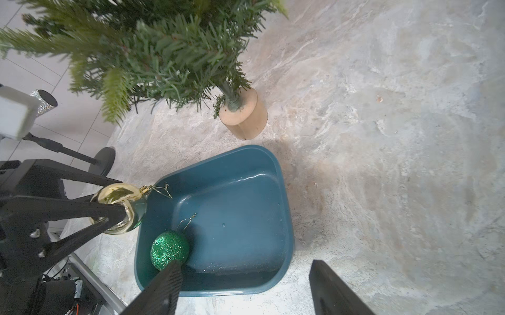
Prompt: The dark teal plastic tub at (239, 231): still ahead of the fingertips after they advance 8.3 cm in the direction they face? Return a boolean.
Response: true

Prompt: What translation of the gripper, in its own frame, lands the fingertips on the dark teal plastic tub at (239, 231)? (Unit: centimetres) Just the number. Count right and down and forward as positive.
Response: [-1.0, 12.2, 14.4]

